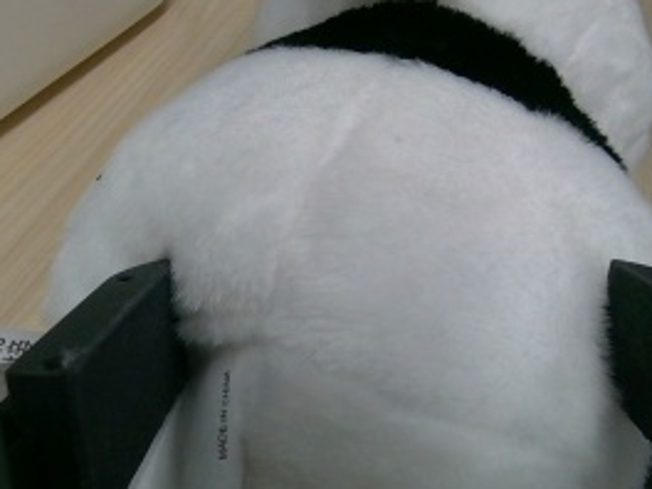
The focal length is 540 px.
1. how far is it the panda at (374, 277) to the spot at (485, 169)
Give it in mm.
30
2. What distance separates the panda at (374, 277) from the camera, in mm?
88
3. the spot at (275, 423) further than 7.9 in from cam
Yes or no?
no
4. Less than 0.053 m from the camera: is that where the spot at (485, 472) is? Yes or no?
no
